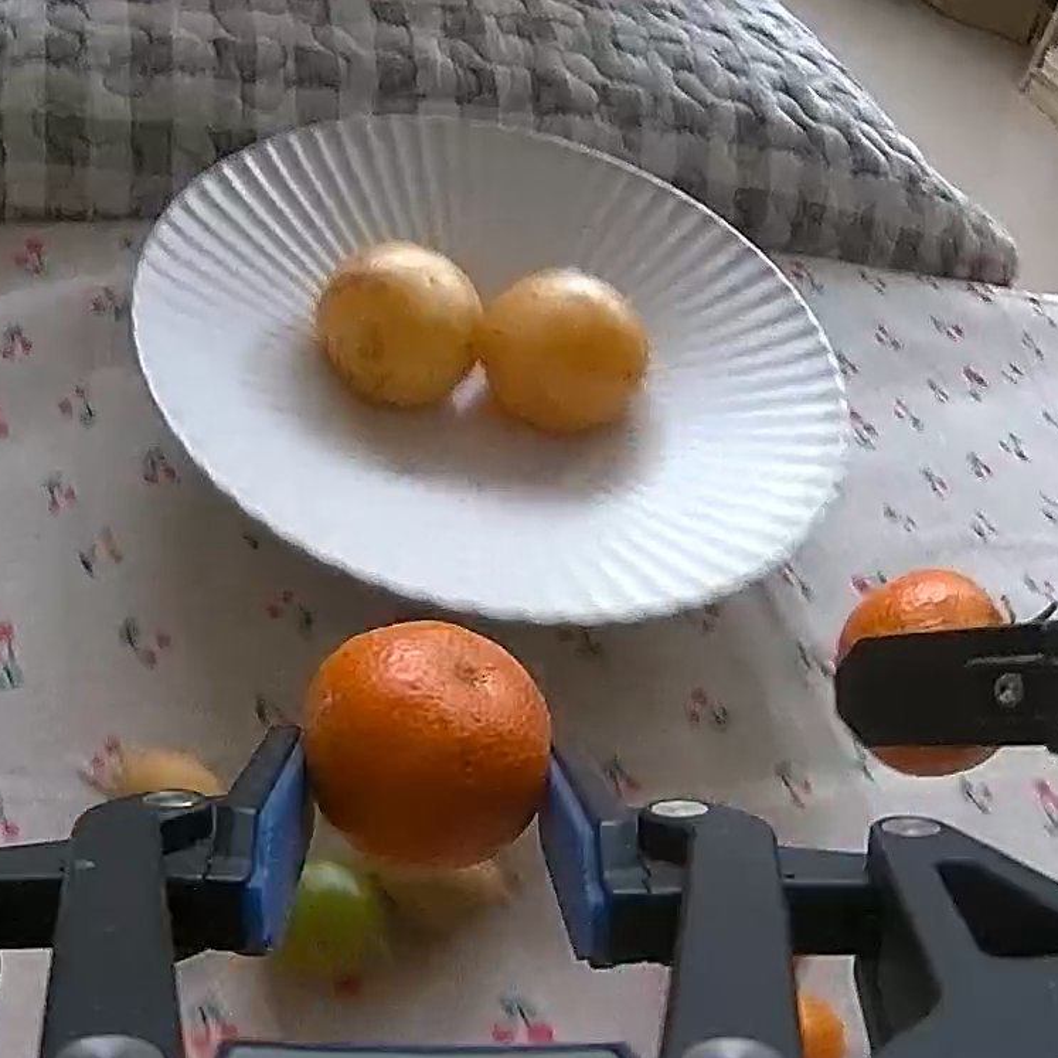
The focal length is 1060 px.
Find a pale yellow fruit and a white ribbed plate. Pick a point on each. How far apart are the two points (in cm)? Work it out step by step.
Pale yellow fruit: pixel (395, 315), depth ≈ 29.2 cm
White ribbed plate: pixel (458, 507), depth ≈ 28.3 cm
Difference across the image ≈ 5.6 cm
Depth difference = 29.2 − 28.3 = 0.9 cm
Distance = √(difference across the image² + depth difference²) = √(5.6² + 0.9²) = 5.7 cm
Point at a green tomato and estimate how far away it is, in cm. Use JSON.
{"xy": [332, 935], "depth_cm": 20.4}
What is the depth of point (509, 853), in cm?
24.1
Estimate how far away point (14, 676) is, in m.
0.246
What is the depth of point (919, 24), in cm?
187.1
